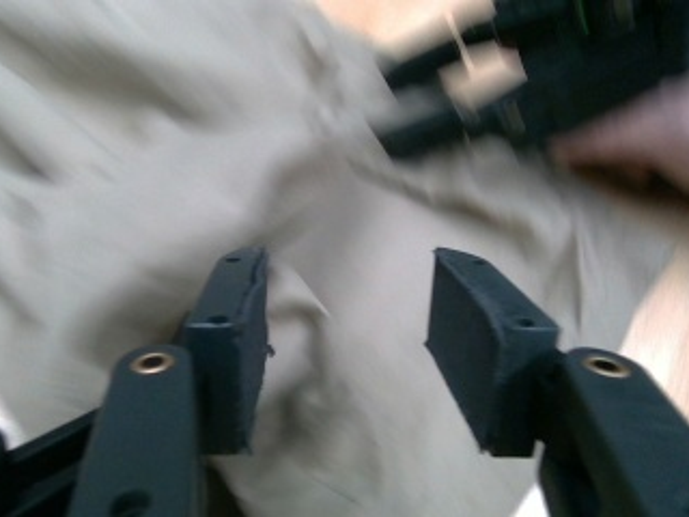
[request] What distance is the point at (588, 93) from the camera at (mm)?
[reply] Close to 180 mm.
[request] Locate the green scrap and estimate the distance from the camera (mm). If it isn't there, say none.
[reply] none
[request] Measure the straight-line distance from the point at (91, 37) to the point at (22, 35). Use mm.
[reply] About 29 mm, straight-line.
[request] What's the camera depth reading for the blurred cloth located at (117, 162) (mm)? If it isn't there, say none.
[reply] Estimated at 196 mm.
